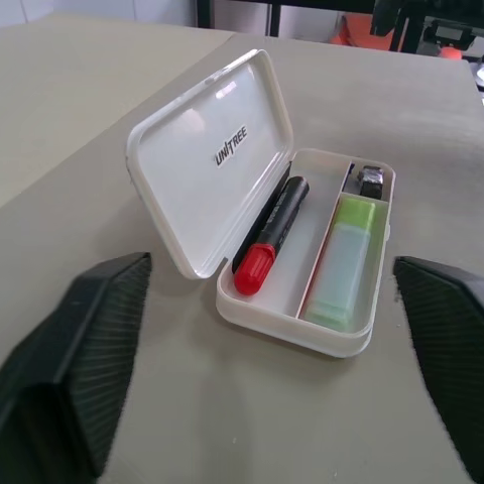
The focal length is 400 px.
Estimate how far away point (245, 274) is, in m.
0.232
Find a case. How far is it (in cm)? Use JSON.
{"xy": [208, 158], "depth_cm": 23.8}
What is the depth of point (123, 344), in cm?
7.9
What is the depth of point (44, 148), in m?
0.403
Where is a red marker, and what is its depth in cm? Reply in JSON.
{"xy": [259, 259], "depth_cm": 24.2}
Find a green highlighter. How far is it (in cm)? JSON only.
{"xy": [335, 286], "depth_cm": 23.7}
